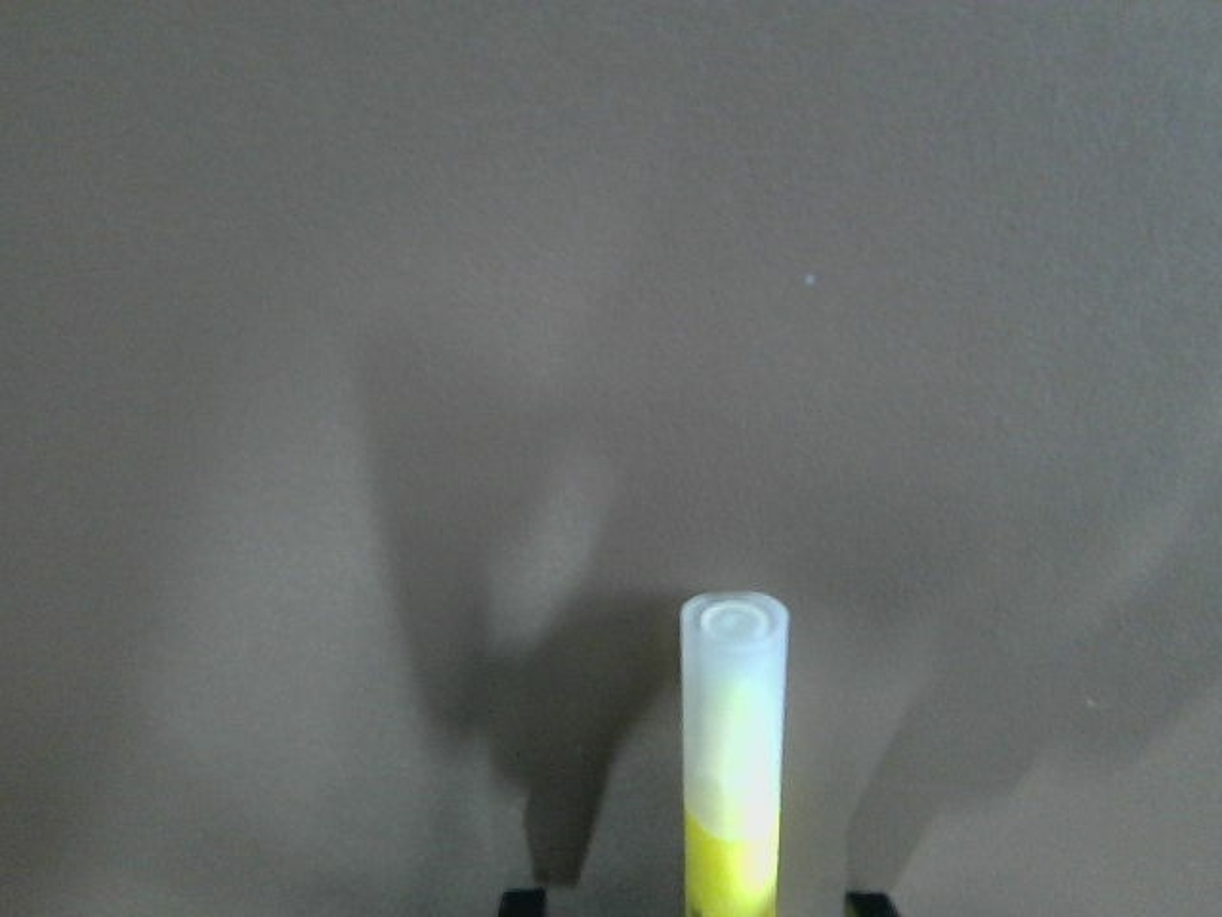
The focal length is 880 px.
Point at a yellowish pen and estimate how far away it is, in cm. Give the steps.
Pixel: (736, 631)
Edge pixels: (684, 754), (779, 754)
Span in pixels = 779 - 684 = 95 px
Actual span: about 1.5 cm
Distance = focal length * actual span / span in pixels = 880 * 1.5 / 95 = 13.9 cm
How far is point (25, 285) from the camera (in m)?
0.123
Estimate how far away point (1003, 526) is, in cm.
13.2
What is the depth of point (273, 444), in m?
0.131
